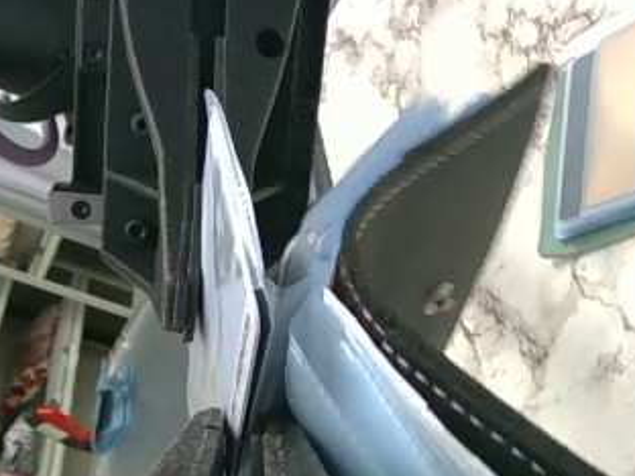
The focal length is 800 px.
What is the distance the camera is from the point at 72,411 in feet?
8.821

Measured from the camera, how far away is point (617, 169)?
339 mm

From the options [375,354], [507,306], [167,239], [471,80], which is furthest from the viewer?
[471,80]

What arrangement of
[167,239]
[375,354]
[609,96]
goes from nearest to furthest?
[375,354] < [167,239] < [609,96]

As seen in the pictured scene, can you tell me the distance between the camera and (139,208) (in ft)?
0.706

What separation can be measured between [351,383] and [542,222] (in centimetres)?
28.4

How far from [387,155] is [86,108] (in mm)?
108

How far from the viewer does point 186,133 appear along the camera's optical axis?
18.7cm

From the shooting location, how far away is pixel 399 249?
167 mm

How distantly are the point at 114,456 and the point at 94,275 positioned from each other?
220.5cm

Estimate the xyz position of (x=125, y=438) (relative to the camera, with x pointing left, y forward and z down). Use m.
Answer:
(0.235, 0.944, 0.244)

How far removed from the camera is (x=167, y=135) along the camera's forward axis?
187mm

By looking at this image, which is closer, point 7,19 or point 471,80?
point 7,19

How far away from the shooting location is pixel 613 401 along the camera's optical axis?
1.031ft

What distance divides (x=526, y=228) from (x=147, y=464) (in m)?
0.571

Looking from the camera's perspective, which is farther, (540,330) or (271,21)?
(540,330)

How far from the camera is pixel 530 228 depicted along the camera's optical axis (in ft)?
1.324

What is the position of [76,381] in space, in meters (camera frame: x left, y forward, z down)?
(0.870, 2.803, 0.516)

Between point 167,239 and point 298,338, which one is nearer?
point 298,338

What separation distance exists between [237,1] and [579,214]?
207 mm

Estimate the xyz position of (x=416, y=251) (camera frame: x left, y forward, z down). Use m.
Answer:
(-0.021, 0.172, 0.003)

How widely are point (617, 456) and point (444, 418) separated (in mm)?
219

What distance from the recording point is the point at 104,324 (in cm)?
304.6
